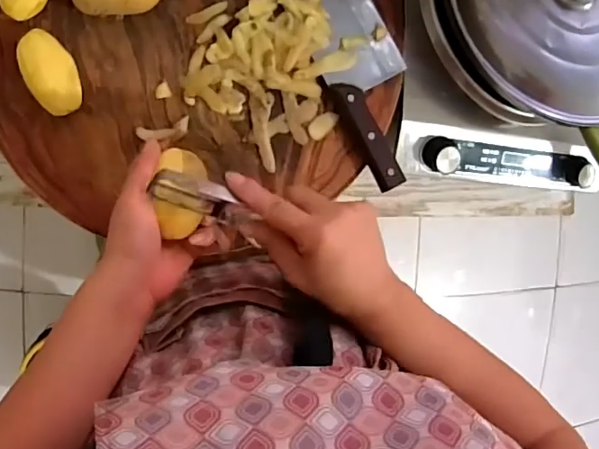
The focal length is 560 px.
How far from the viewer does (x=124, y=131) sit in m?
0.527

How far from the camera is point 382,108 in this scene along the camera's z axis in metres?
0.586

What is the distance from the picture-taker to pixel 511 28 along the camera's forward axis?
1.867 ft

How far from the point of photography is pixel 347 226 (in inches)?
15.86

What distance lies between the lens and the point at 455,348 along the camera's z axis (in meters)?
0.423

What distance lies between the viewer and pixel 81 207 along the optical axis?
0.527 meters

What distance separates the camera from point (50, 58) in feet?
1.541

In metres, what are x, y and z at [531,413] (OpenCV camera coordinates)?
(0.186, 0.149, 0.393)

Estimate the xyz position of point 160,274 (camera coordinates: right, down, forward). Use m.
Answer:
(-0.105, 0.039, 0.414)

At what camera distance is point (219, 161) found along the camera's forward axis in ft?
1.816

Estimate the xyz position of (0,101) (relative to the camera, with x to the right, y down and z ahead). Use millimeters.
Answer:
(-301, -122, 495)

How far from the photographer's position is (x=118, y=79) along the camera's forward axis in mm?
520
